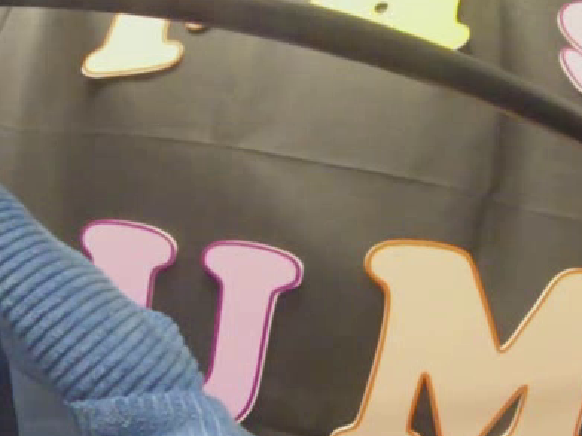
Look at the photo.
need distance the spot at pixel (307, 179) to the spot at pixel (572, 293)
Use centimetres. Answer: 37.1 cm.
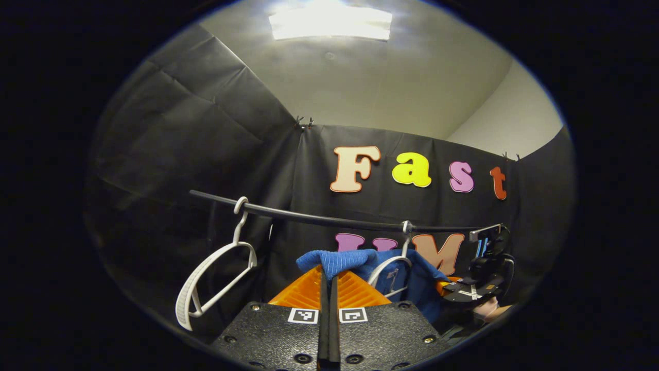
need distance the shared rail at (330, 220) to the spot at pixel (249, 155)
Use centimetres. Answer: 54.6 cm.
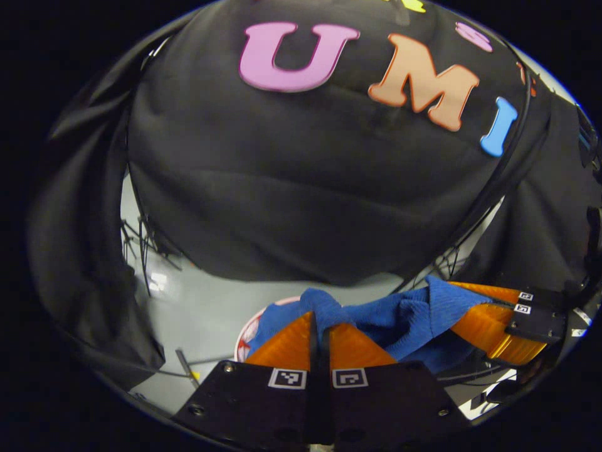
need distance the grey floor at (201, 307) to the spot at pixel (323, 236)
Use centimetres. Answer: 58.2 cm.
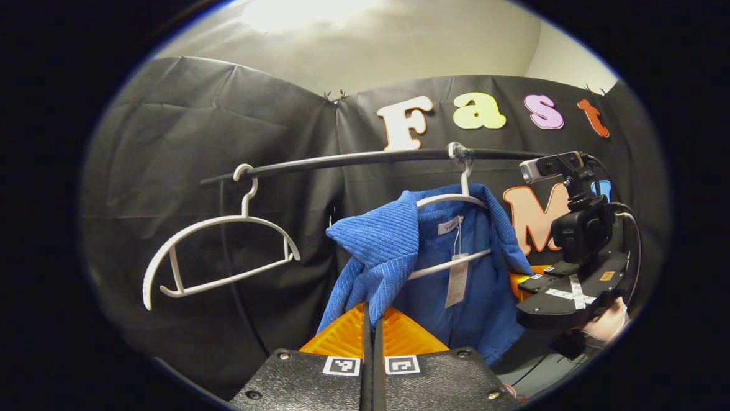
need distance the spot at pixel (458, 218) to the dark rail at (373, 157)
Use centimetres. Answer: 15.1 cm.
